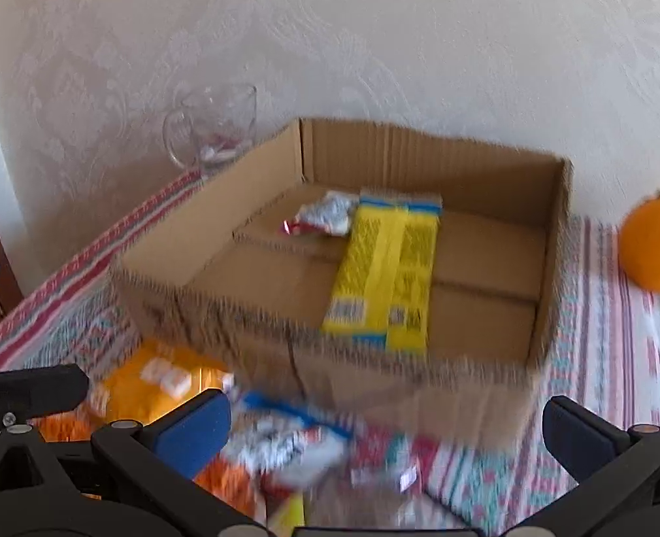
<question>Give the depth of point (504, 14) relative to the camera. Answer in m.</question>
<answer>Close to 0.361 m.</answer>
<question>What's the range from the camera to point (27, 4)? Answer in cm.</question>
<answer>The camera is 56.9 cm from point (27, 4).</answer>
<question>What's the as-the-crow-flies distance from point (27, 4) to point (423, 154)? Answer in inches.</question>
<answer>Straight line: 26.3 in.</answer>
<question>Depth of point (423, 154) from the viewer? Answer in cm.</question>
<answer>It's 41.4 cm away.</answer>
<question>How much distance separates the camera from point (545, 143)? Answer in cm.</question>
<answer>Roughly 40.9 cm.</answer>
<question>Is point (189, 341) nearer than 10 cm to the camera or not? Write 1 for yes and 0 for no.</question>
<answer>0</answer>
